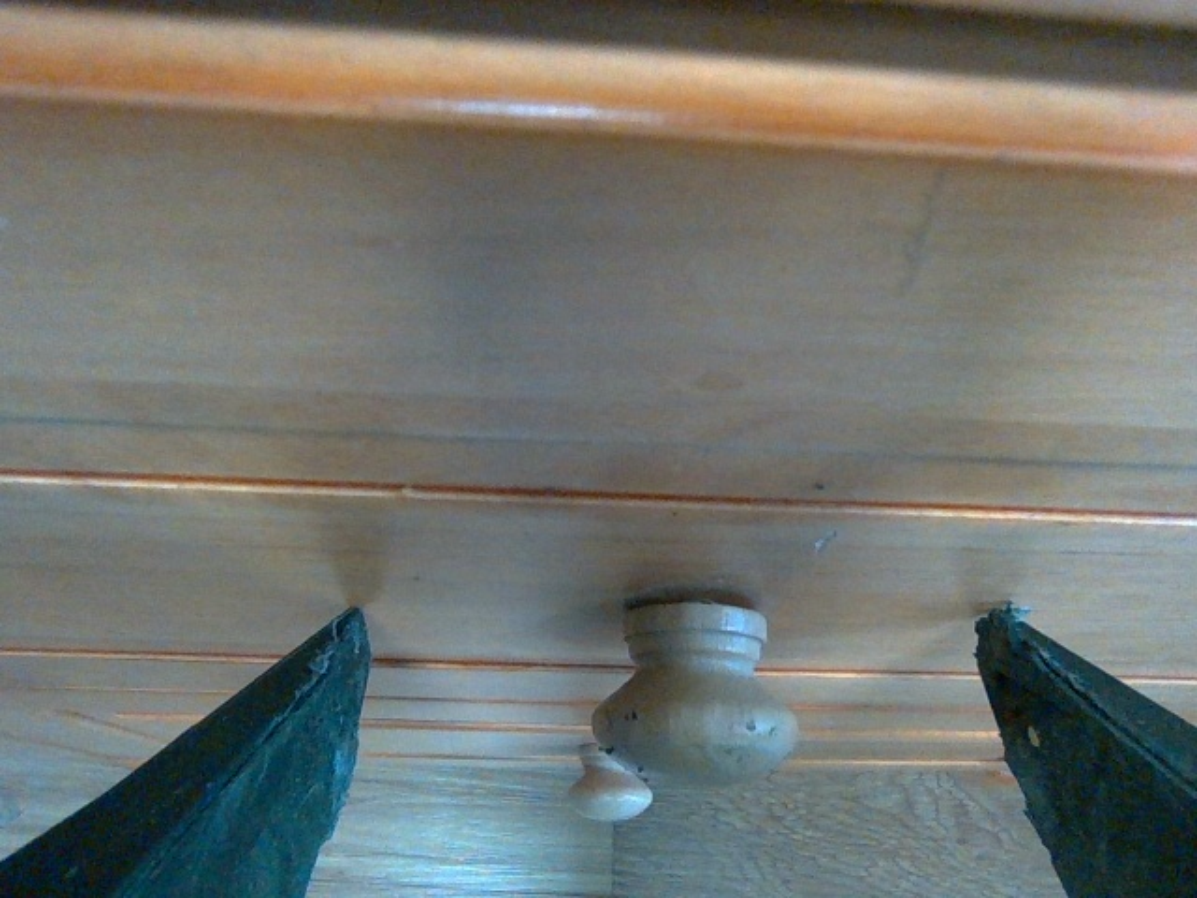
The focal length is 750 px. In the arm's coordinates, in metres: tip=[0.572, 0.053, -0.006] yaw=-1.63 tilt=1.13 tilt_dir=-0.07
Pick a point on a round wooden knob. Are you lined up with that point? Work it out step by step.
Round wooden knob: at (692, 695)
Spot straight below the gripper: (658, 625)
Gap right in the picture ≈ 0.003 m
Gap up in the picture ≈ -0.013 m
Picture right, in the arm's axes = (cos(yaw), sin(yaw)) = (cos(-1.63), sin(-1.63)) = (-0.059, -0.998)
Picture up, in the arm's axes = (-sin(yaw), cos(yaw)) = (0.998, -0.059)
Move = gap right * picture right + gap up * picture up = 0.003 * (-0.059, -0.998) + (-0.013) * (0.998, -0.059) = (-0.013, -0.002) m
Target = tip + move = (0.572, 0.053) + (-0.013, -0.002) = (0.559, 0.051) m
Length of the move = sqrt((-0.013)^2 + (-0.002)^2) = 0.013 m
Lined up (within 0.02 m)? 0.013 < 0.02, so yes
